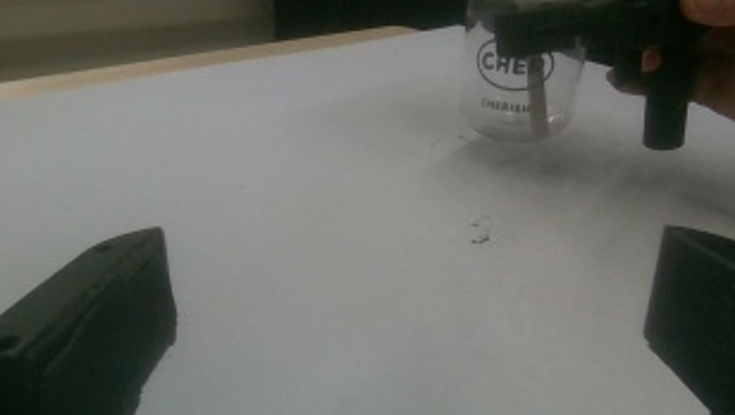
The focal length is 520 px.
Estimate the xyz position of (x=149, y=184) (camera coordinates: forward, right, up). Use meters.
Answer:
(0.280, -0.119, 0.012)

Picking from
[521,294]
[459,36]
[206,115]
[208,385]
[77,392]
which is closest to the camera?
[77,392]

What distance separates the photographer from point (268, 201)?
278mm

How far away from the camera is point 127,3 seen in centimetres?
149.8

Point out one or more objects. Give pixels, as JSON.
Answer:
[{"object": "clear jar", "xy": [526, 77]}]

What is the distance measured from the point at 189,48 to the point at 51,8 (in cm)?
43.2

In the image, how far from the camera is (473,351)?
0.20 metres

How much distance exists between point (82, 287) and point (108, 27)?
168.2 centimetres

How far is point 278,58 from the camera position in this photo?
0.49 meters

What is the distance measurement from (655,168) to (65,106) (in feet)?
1.36

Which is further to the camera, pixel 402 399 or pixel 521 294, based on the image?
pixel 521 294

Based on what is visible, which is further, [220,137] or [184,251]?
[220,137]

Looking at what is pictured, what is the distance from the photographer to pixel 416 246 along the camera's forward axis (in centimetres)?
25.6

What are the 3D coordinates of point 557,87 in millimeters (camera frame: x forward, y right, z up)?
(301, 109, 70)

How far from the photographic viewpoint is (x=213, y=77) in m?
0.43

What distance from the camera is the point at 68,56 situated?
1453mm

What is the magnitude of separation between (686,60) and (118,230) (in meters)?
0.31

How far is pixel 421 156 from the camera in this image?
34.5 centimetres
